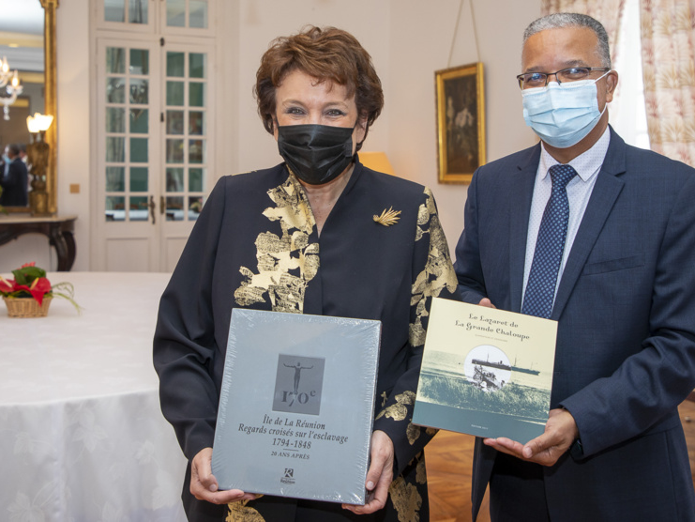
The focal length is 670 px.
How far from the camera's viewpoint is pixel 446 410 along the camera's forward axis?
1273 millimetres

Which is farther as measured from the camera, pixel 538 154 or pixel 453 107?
pixel 453 107

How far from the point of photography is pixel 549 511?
5.02 feet

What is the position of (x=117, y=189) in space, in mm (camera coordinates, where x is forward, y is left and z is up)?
(7692, 2633, 822)

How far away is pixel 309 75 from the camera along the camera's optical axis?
1.35 m

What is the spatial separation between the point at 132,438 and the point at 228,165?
6058 mm

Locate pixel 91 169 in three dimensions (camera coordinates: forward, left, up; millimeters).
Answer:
(7449, 2840, 1014)

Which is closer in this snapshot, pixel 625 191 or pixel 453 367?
pixel 453 367

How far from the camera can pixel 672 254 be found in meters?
1.42

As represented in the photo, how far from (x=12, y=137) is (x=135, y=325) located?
4.88 m

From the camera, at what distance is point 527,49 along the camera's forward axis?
5.32 ft

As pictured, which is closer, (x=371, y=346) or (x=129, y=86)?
(x=371, y=346)

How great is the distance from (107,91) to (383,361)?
7.10 m

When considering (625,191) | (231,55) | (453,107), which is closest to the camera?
(625,191)

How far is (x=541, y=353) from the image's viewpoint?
130 cm

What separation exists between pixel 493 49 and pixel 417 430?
208 inches

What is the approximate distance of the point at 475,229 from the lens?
5.92 ft

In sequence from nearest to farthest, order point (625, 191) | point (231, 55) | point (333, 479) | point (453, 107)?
point (333, 479) < point (625, 191) < point (453, 107) < point (231, 55)

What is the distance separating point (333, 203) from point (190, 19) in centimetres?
711

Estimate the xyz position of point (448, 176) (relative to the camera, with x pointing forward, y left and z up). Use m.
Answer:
(6.72, -1.02, 0.85)

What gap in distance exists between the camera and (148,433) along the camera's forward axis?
218cm

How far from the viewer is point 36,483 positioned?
2.01m

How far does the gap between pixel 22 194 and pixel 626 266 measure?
684cm
